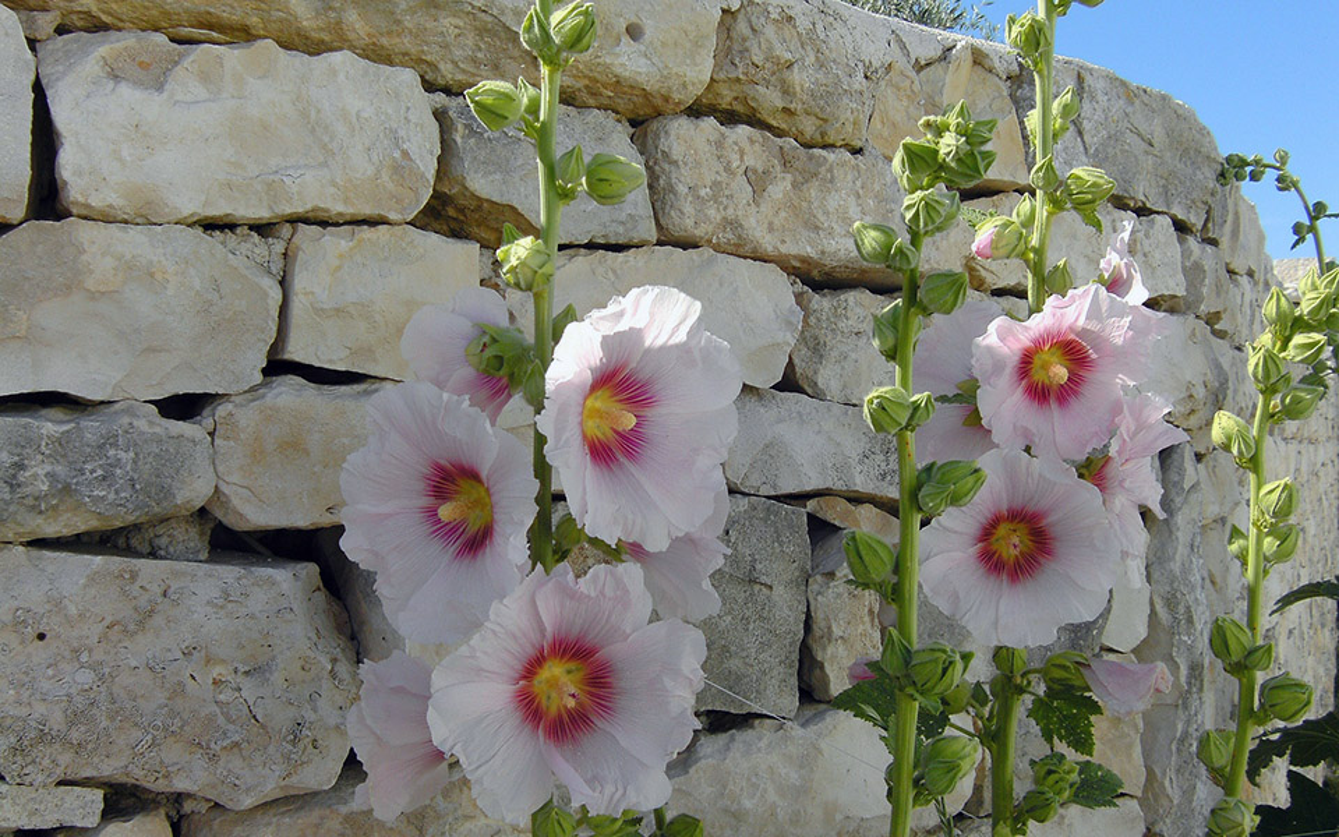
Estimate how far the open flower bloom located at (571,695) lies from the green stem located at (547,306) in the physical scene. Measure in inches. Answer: 5.8 inches.
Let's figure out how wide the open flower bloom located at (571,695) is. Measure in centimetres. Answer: 10.2 centimetres.
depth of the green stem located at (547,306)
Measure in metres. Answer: 0.602 metres.
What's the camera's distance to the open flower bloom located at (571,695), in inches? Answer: 23.1 inches.
